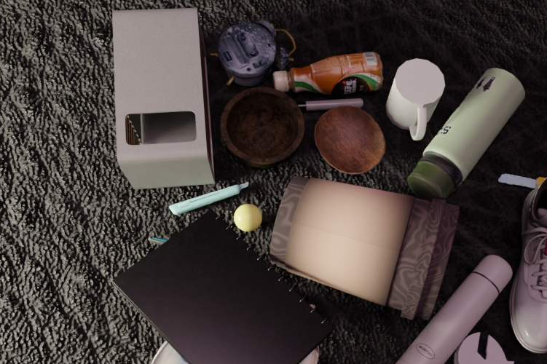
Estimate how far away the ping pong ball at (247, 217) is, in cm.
96.4
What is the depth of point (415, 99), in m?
0.980
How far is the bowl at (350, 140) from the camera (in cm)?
102.2
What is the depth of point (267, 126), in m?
0.965
